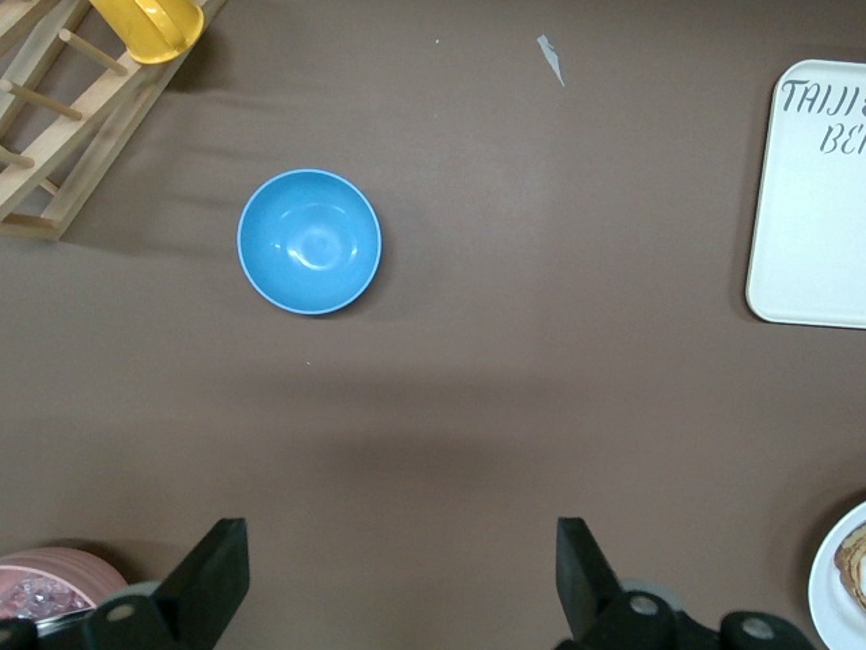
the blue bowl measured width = 5.4 inches
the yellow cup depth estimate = 16.8 inches
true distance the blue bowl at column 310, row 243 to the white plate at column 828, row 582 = 26.8 inches
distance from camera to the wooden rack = 17.4 inches
